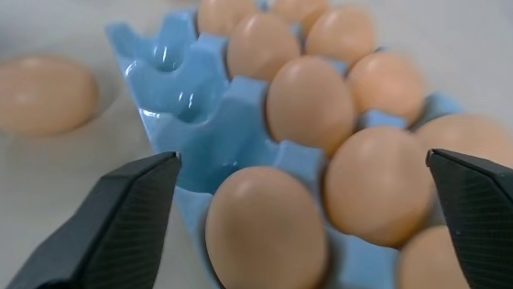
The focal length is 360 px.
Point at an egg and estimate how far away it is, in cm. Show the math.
Position in the image: (266, 234)
Edges: (205, 239), (325, 239)
Size in the image = 325 - 205 = 120 px
Actual size: about 4.0 cm
Distance from the camera = focal length * actual size / size in the image = 360 * 4.0 / 120 = 12.0 cm
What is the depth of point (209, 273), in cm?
11.8
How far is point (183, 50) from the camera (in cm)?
21.6
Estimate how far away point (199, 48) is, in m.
0.197
